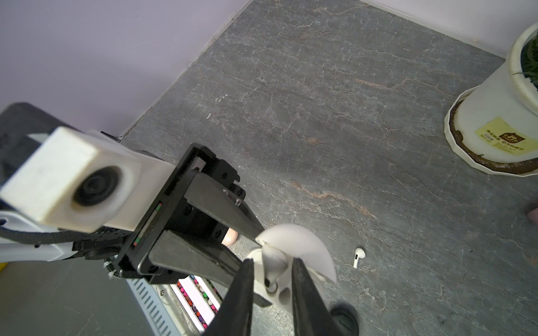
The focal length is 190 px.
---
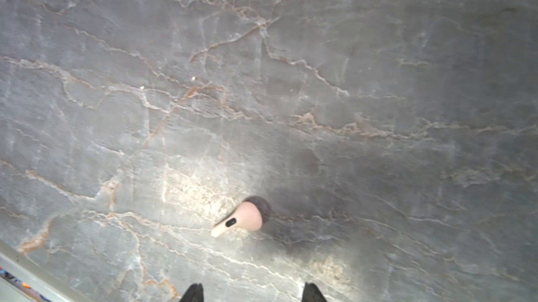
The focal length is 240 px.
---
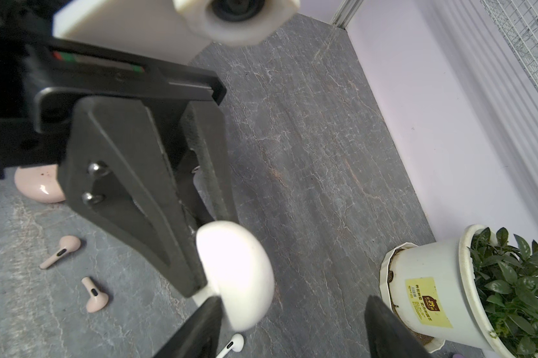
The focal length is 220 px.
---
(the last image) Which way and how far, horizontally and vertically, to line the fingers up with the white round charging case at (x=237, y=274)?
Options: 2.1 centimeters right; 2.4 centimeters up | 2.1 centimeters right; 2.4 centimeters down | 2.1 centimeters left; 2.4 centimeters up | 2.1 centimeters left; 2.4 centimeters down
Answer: 2.1 centimeters left; 2.4 centimeters up
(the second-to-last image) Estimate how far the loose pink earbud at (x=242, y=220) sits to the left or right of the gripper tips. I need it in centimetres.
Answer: 0.6 centimeters left
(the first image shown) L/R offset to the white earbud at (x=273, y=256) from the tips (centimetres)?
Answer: 0.1 centimeters right
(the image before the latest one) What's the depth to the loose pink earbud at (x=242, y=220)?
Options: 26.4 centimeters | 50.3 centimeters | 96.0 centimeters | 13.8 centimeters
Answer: 13.8 centimeters
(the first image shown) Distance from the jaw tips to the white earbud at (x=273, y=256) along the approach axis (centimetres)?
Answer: 0.5 centimeters
